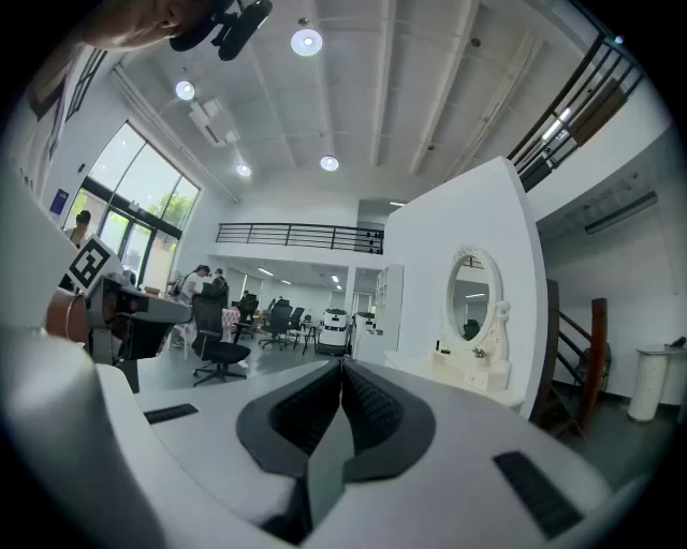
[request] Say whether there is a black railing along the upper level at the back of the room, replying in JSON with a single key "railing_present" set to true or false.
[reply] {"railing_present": true}
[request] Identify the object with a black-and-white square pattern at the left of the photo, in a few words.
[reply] a fiducial marker
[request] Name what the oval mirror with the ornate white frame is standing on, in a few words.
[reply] a white vanity table
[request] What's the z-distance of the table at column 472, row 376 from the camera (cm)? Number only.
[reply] 59
